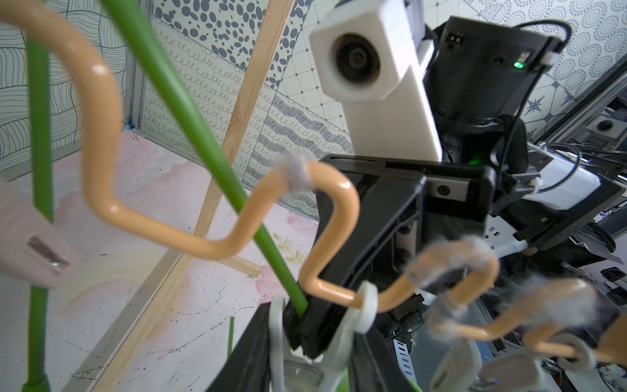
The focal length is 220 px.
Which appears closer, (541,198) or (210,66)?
(541,198)

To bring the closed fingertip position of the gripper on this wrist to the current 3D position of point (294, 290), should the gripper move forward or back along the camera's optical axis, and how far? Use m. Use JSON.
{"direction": "back", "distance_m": 0.018}

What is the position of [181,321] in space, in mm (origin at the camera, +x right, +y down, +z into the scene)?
(-200, 192, 345)

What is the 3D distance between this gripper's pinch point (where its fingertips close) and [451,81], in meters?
0.166

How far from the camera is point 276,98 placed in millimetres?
584

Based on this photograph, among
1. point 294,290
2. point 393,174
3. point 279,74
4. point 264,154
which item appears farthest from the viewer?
point 264,154

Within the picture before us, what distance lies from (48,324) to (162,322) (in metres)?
0.122

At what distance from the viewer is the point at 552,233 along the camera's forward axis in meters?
0.329

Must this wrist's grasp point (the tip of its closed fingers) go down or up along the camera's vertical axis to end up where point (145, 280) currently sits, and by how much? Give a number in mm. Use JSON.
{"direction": "down", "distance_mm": 87}

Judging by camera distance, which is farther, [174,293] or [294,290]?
[174,293]

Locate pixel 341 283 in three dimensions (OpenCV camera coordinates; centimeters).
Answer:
(1.3, 3.4, 8.7)

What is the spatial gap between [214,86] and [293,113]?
219 mm

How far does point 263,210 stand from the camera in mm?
59

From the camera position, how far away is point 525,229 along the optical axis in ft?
1.139

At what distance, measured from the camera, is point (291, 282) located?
0.075m

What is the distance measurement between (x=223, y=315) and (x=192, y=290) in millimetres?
69

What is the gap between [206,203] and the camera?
372 mm

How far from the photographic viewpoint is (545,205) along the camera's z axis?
0.318 m

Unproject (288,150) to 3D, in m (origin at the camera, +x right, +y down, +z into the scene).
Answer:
(-0.063, -0.113, 0.659)

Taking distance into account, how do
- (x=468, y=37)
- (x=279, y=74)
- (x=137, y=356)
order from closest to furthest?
(x=468, y=37) → (x=137, y=356) → (x=279, y=74)

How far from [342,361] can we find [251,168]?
0.674 metres

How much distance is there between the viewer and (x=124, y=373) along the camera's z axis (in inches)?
10.70

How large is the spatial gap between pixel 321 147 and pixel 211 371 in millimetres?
519

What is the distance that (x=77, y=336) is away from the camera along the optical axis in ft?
0.917

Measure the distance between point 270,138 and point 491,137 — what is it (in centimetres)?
54.1

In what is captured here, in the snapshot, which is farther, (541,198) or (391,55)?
(541,198)

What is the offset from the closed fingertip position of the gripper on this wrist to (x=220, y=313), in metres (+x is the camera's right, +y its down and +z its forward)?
(-0.153, 0.148, 0.285)
